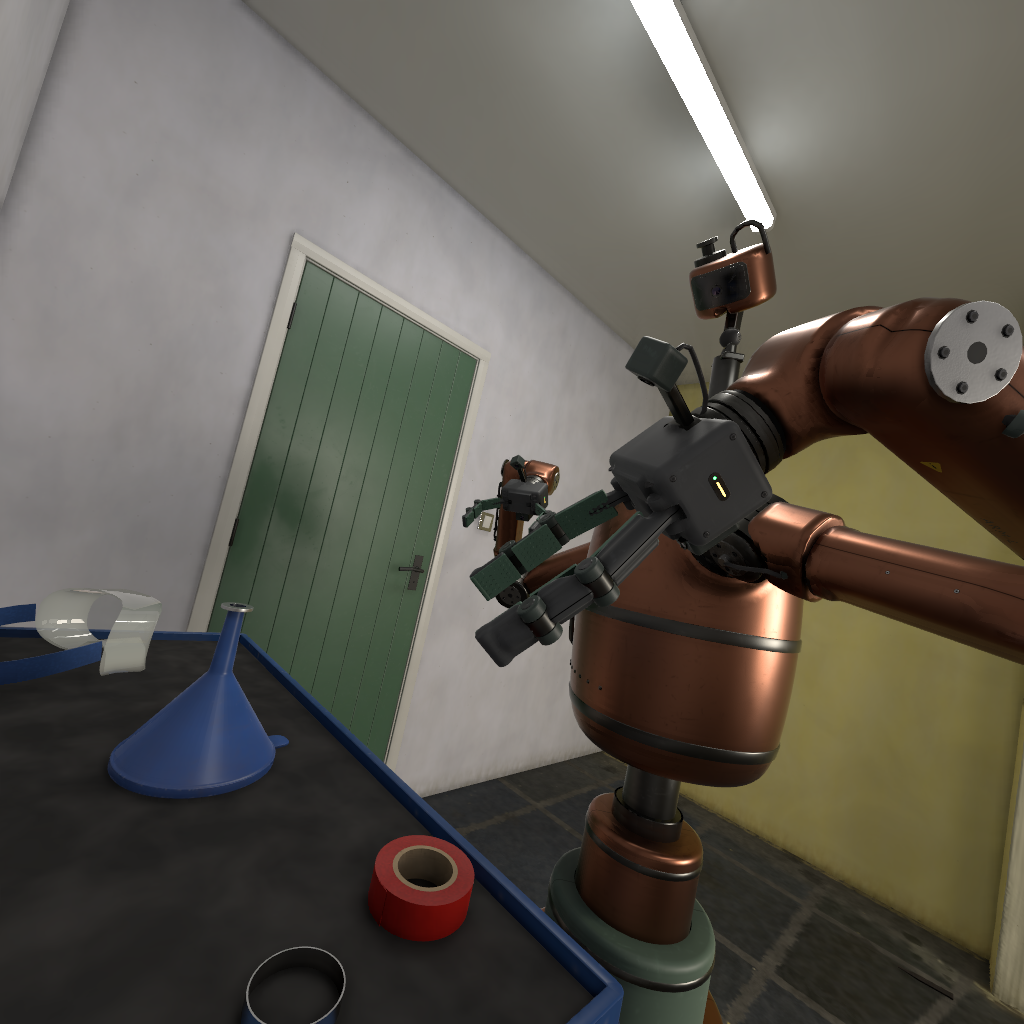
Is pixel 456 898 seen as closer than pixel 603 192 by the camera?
Yes

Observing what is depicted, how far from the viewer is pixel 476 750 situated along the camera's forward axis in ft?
7.797

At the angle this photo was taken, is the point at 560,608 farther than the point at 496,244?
No

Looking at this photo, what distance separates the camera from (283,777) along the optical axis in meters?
0.390

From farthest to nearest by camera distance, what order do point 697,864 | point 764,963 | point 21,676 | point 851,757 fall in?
1. point 851,757
2. point 764,963
3. point 697,864
4. point 21,676

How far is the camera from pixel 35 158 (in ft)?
3.766

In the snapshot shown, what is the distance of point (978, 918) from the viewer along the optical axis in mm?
1935

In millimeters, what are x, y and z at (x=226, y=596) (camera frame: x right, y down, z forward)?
(-921, 273, 1529)

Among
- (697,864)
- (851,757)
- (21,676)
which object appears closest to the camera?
(21,676)

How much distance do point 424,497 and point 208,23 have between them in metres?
1.572

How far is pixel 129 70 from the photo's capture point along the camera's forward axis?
125.0cm

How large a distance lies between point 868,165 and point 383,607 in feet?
7.393

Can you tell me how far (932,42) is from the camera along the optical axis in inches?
45.19

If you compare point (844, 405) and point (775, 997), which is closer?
point (844, 405)

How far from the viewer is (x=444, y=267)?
1980 mm

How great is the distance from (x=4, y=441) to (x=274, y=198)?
40.30 inches

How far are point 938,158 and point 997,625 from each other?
1.759 meters

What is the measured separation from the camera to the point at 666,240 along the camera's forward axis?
78.81 inches

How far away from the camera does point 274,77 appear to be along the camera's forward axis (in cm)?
148.4

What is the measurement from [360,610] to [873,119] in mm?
2274

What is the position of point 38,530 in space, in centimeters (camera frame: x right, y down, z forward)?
(-121.1, 4.7, 121.2)

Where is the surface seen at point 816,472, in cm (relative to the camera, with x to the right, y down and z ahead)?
(172.1, -22.3, 267.9)

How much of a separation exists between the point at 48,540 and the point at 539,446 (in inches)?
74.41
